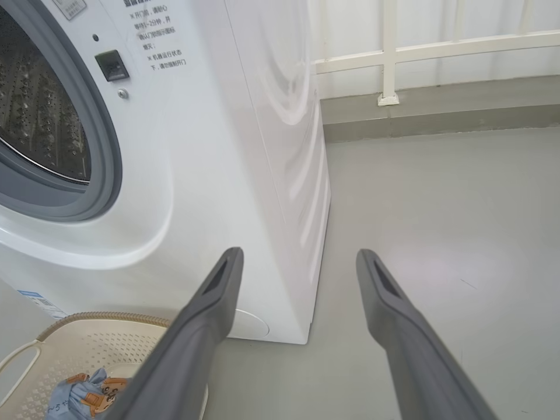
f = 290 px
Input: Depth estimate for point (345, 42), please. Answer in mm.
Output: 923
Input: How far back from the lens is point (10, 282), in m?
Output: 0.540
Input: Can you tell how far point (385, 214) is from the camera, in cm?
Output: 68.7
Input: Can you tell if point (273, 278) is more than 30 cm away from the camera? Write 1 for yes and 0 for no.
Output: 1
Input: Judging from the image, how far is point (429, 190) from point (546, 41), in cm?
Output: 60.6
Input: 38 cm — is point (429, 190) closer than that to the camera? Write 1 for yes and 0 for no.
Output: 0
